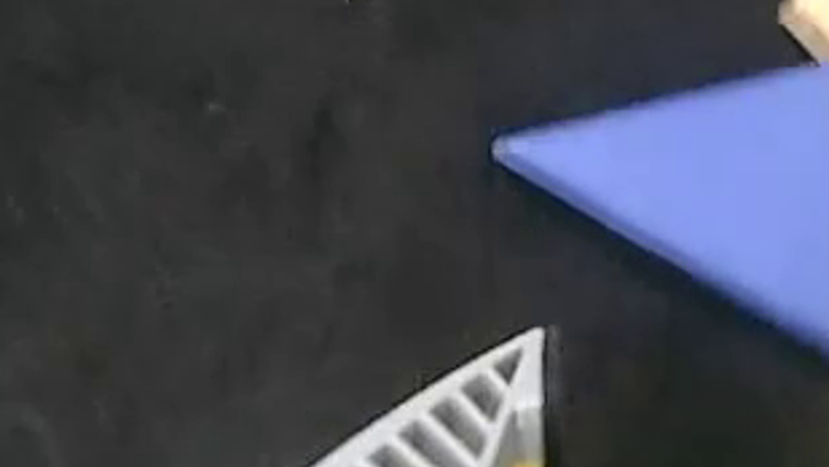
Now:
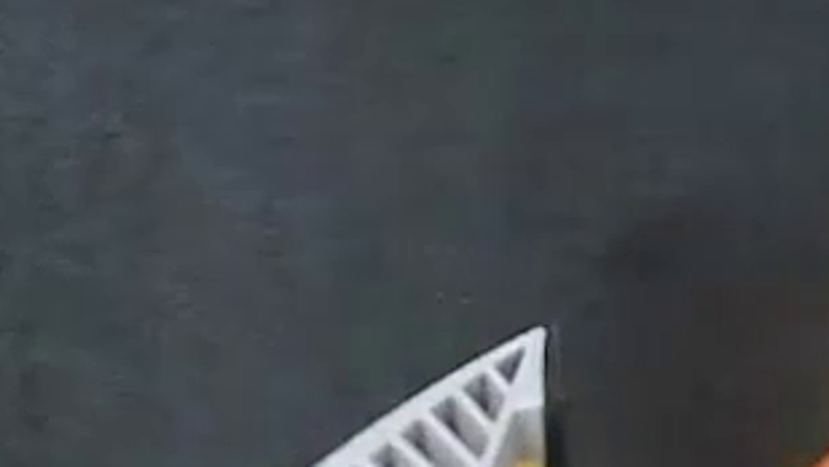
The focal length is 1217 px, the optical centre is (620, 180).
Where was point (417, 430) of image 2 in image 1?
on the gripper
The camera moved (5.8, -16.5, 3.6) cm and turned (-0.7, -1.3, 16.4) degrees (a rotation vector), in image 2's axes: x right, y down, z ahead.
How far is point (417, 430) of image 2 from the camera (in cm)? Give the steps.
Match in image 1: it moves with the camera, so can't triangulate
Depth ≈ 11.2 cm
